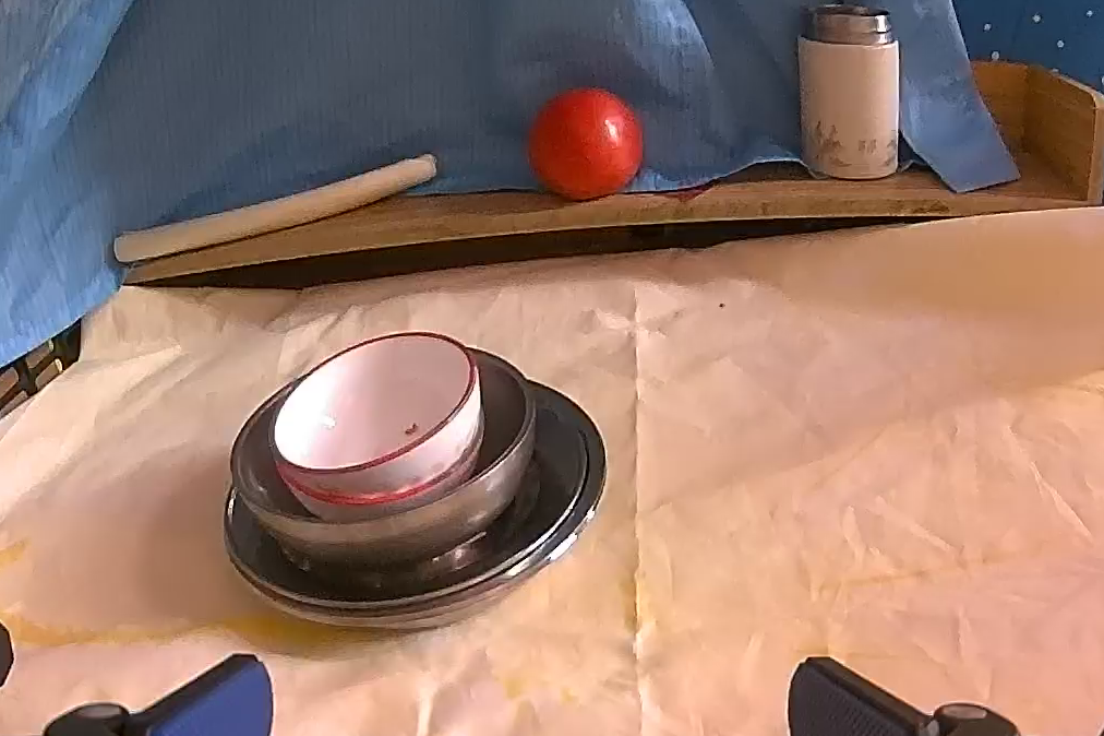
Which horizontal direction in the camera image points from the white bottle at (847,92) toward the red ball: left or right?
left

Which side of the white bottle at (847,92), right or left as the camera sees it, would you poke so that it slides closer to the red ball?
right

